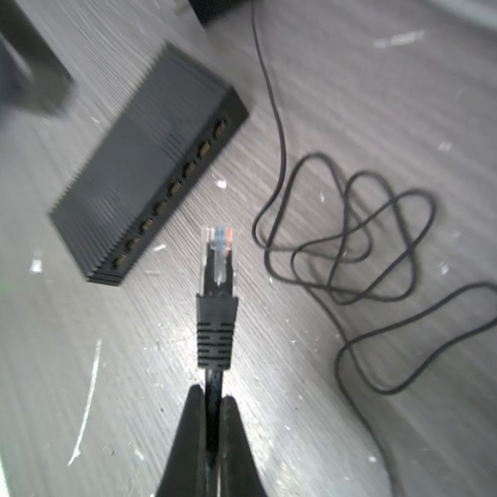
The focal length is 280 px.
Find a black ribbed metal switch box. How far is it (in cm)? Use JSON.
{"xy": [183, 114], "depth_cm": 16.3}
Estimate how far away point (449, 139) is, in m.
0.129
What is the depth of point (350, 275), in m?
0.137
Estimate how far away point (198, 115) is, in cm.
15.9
